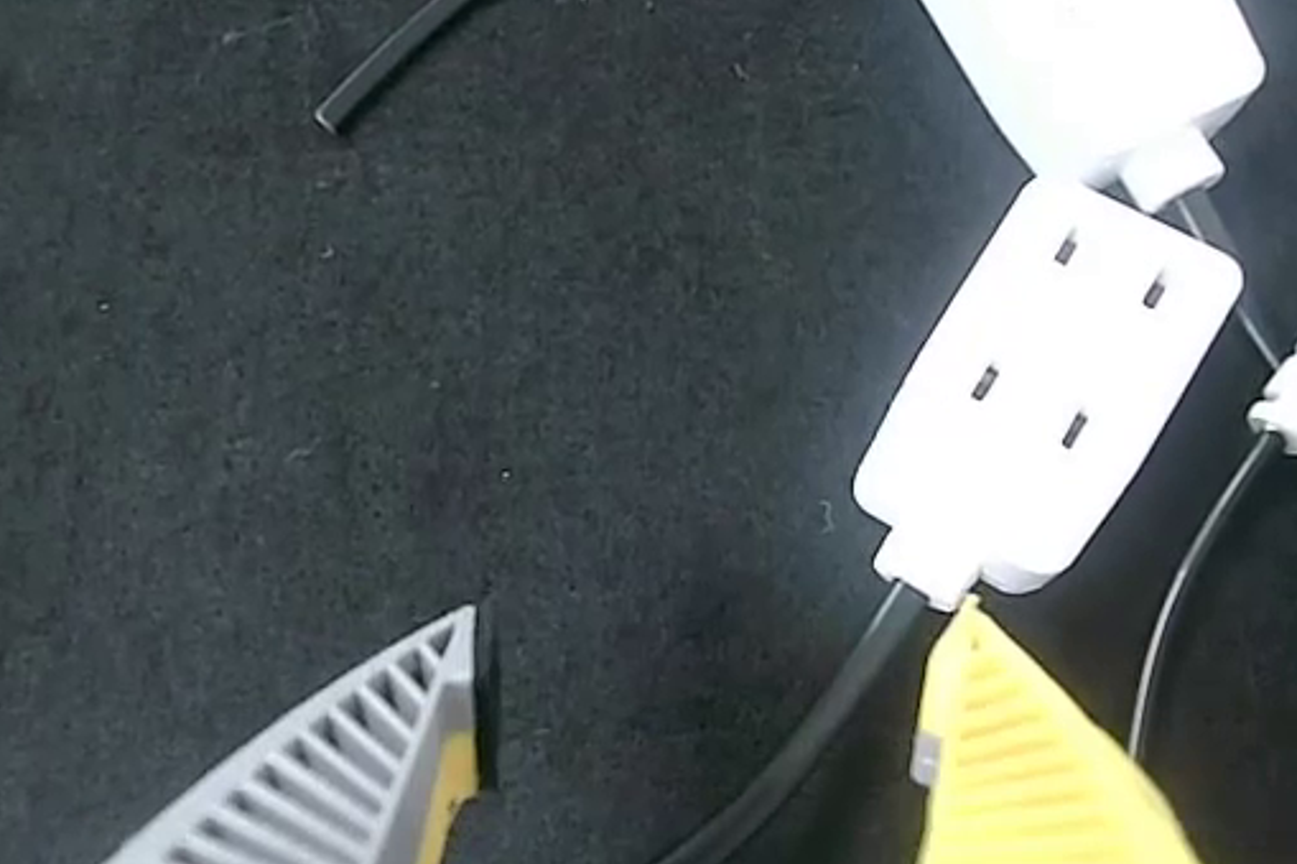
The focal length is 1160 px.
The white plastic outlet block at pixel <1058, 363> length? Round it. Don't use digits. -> six centimetres
